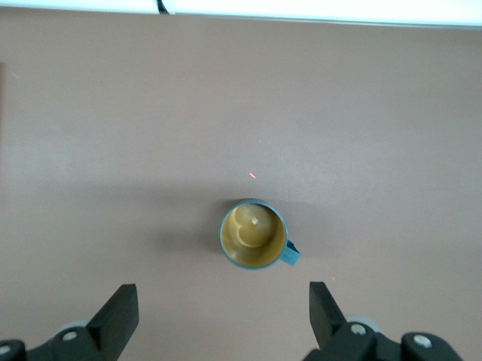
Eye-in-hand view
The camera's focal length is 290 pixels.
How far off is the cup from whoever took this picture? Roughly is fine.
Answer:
Roughly 17 in
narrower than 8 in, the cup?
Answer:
Yep
